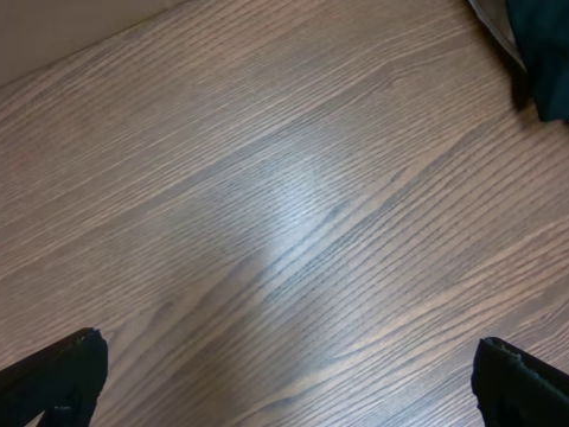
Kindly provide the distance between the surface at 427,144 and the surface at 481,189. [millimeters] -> 71 mm
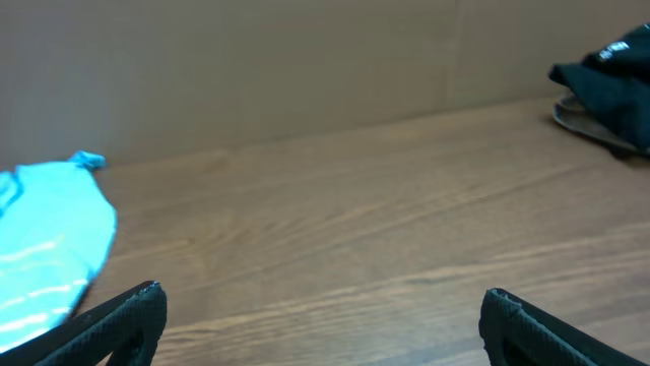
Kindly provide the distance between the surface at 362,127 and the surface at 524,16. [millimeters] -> 355 mm
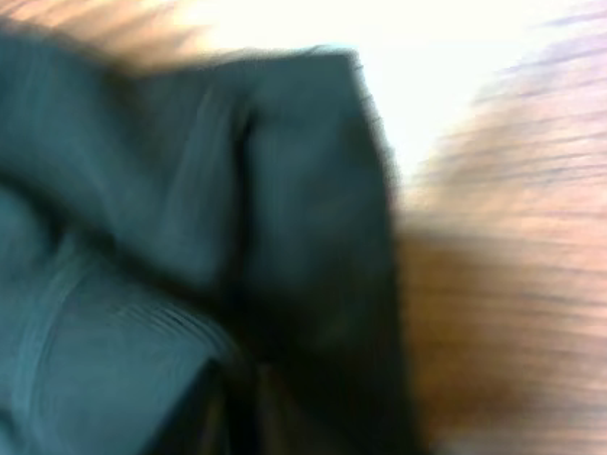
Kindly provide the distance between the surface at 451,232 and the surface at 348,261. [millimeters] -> 34 mm
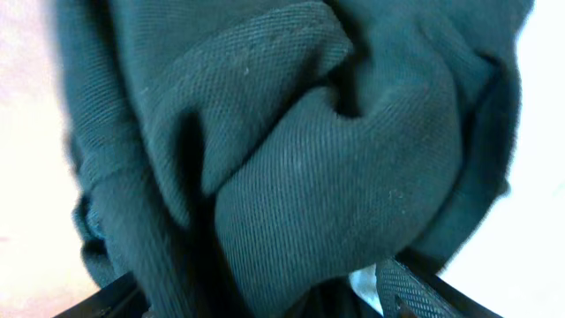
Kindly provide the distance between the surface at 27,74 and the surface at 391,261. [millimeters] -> 297 mm
